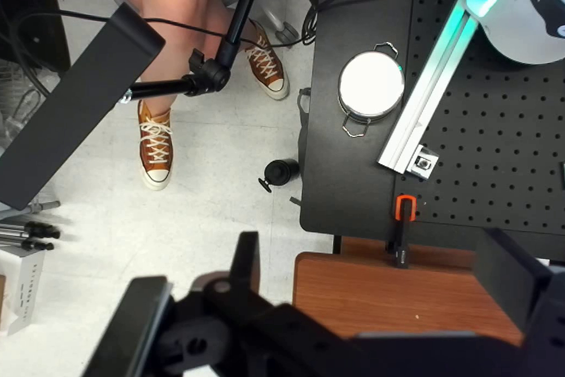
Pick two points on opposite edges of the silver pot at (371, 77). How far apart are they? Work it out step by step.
Actual size ~ 8.5 cm
Opposite edges: (338, 94), (403, 85)
Apparent size = sqrt((403 - 338)**2 + (94 - 85)**2) = 66 px
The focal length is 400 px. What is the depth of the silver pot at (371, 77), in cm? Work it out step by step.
Depth = focal length * actual size / apparent size = 400 * 8.5 / 66 = 51.5 cm
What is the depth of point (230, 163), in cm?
150.5
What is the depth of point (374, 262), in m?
0.64
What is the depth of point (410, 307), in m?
0.62
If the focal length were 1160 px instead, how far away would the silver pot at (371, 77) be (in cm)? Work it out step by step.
Depth = focal length * actual size / apparent size = 1160 * 8.5 / 66 = 149.4 cm
